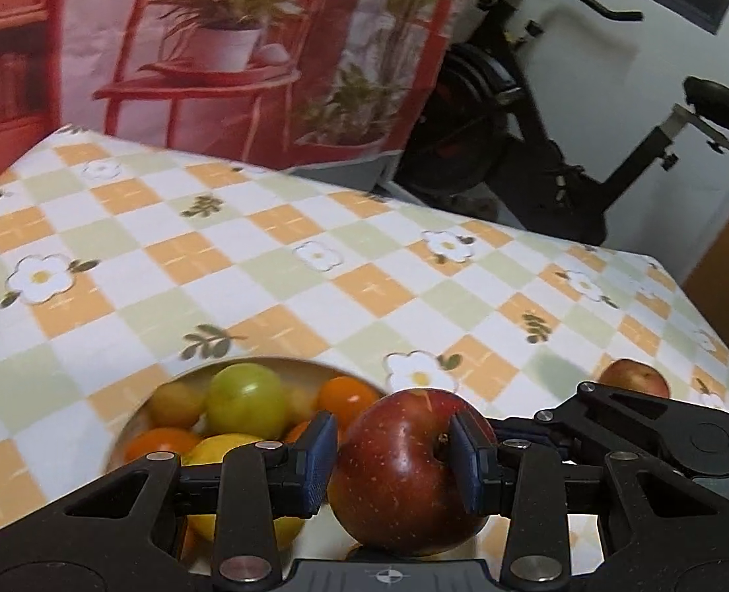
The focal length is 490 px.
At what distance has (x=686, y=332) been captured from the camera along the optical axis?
545mm

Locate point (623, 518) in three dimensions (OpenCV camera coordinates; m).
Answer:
(0.043, 0.037, 0.069)

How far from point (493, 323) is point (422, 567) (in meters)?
0.392

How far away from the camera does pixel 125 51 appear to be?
660 millimetres

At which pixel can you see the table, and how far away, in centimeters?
(170, 270), 36.7 centimeters

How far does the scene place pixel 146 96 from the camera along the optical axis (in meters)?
0.749

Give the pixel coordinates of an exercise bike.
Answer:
[556,193]

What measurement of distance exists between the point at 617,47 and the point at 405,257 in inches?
51.89

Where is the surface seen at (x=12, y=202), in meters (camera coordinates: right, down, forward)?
(-0.326, -0.087, 0.366)

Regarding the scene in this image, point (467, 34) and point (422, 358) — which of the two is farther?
point (467, 34)

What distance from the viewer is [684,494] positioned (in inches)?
2.71

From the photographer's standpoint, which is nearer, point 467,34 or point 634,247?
point 467,34

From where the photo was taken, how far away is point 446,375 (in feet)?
1.208

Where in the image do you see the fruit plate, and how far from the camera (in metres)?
[295,366], 0.299 metres

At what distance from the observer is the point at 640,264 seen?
0.674 metres

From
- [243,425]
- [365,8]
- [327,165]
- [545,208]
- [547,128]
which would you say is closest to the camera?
[243,425]

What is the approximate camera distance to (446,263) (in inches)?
19.44

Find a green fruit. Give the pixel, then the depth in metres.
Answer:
(245, 399), 0.246 metres

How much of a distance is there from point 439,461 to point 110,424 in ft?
0.669

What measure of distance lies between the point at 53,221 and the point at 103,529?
0.392 m

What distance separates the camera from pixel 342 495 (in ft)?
0.500

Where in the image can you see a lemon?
[208, 454]
